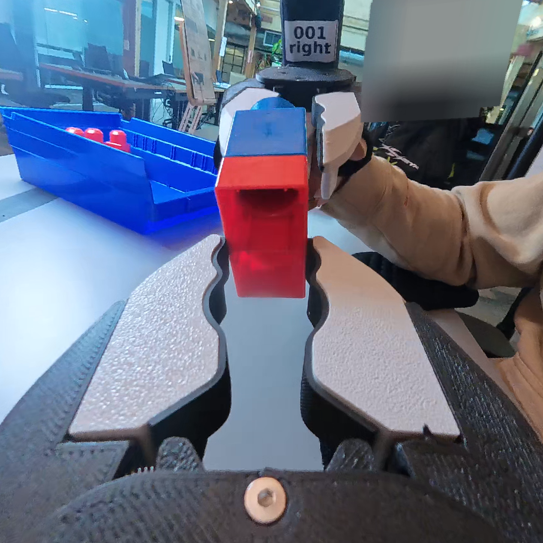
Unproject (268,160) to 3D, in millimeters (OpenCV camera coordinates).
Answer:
(-1, -40, 123)

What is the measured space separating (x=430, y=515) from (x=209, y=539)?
31mm

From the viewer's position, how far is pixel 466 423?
0.066 metres

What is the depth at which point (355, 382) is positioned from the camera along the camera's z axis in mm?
73

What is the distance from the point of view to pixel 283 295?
15.0 cm

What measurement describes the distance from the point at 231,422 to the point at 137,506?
19.5 cm

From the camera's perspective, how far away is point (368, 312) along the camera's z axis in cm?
9.1

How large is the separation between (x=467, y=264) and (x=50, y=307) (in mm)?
454

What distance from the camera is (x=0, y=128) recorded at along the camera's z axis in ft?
11.598

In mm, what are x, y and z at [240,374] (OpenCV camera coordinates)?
(-25, 81, 271)

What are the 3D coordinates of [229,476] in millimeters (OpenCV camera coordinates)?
(-7, 31, 53)

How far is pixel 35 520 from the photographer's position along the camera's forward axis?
51 mm

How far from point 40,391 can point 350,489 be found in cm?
6.1

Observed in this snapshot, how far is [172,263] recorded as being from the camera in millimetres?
109

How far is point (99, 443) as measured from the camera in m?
0.061

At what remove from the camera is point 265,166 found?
121 millimetres
